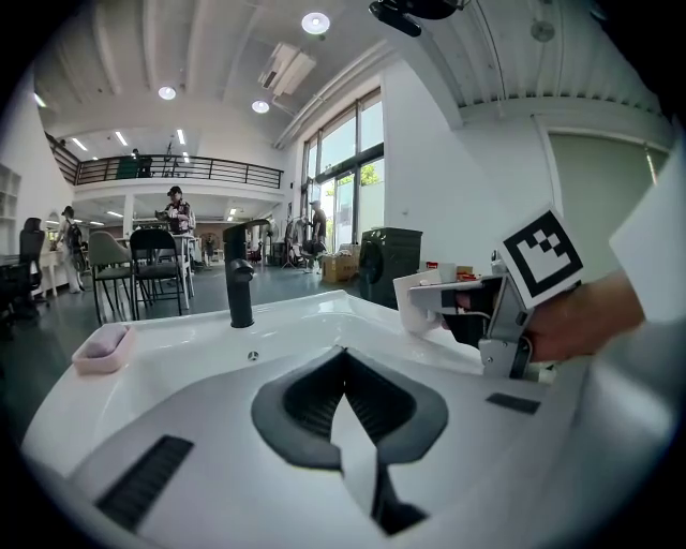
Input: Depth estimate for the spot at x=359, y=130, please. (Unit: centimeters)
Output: Approx. 305.4 cm.
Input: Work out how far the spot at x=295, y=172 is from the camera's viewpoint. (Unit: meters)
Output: Approx. 4.652 m.
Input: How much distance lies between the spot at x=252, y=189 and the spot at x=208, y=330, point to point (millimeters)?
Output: Approx. 5968 mm.
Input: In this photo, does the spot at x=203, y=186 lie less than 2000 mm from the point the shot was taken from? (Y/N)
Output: N.
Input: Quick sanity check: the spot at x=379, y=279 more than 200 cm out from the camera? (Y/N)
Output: N.
